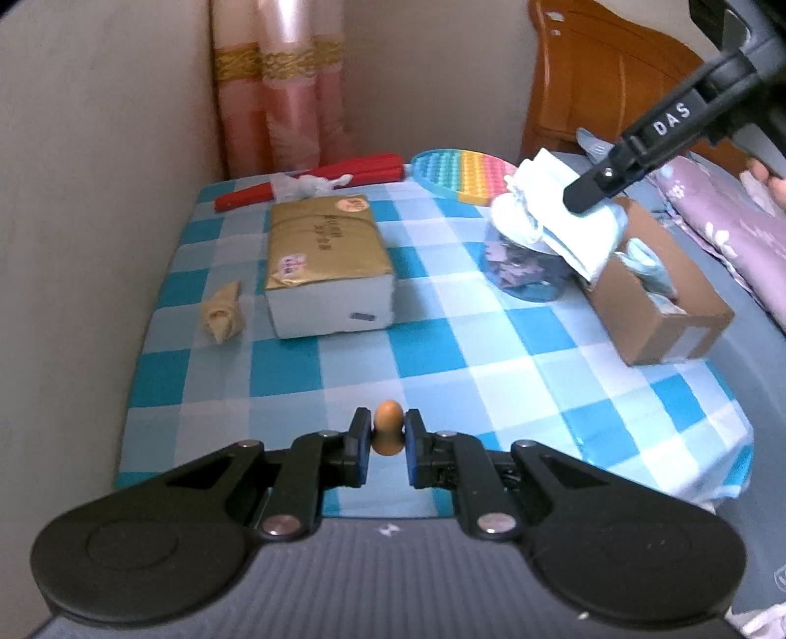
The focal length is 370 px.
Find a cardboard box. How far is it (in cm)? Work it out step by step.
Pixel: (328, 280)
Edge pixels: (267, 271), (389, 258)
Apparent size = sqrt((389 - 267)^2 + (271 - 258)^2) = 123 px
Real size: about 9.1 cm
Distance = focal length * real size / apparent size = 370 * 9.1 / 123 = 27.4 cm
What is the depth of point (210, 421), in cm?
23.4
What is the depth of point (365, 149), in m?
1.145
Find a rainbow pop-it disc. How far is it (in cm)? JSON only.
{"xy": [465, 176], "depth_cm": 51.8}
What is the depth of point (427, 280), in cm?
35.2
